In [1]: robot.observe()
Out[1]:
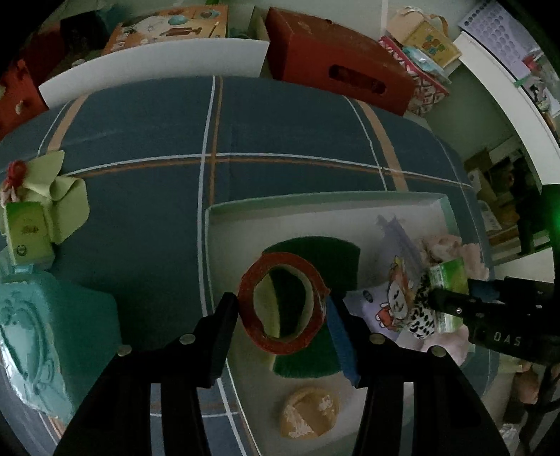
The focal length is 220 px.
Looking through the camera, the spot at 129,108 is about 18.1 cm away.
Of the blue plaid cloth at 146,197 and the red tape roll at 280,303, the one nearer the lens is the red tape roll.
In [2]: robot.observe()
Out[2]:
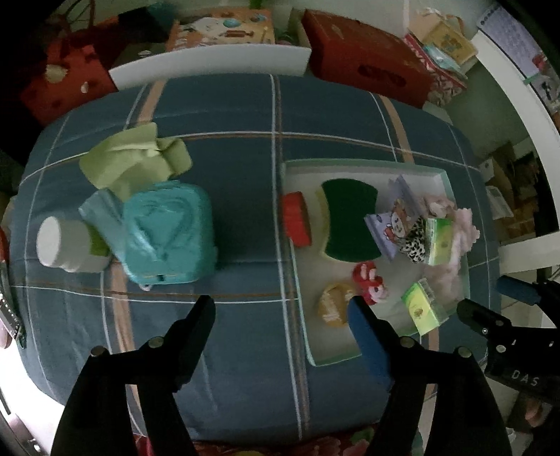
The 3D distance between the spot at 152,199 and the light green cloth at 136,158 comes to 14.3 cm.
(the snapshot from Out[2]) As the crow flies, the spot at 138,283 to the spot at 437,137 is 56.2 cm.
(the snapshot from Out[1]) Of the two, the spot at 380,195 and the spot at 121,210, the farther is the spot at 380,195.
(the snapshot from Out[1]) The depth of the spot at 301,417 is 11.6 cm.
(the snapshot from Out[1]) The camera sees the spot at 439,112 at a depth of 76.1 cm.
